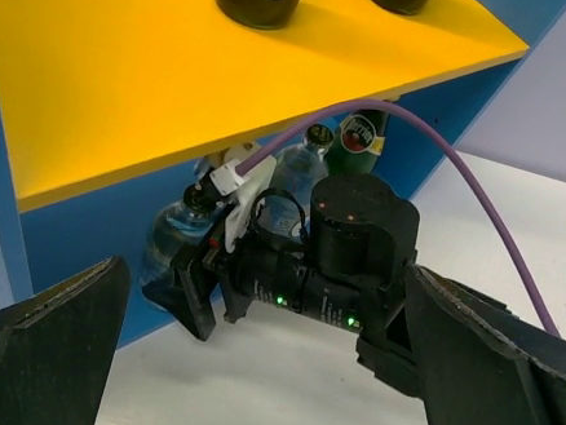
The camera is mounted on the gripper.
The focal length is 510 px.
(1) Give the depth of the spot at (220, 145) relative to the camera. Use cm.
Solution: Approximately 30.7 cm.
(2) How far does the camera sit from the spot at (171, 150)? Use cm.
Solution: 28.4 cm or so.
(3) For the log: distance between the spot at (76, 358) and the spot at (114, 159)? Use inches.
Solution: Roughly 6.7 in in a straight line.
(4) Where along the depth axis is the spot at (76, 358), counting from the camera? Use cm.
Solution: 11.5 cm or so.
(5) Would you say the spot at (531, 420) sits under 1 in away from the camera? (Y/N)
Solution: N
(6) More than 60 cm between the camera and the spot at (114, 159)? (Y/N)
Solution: N
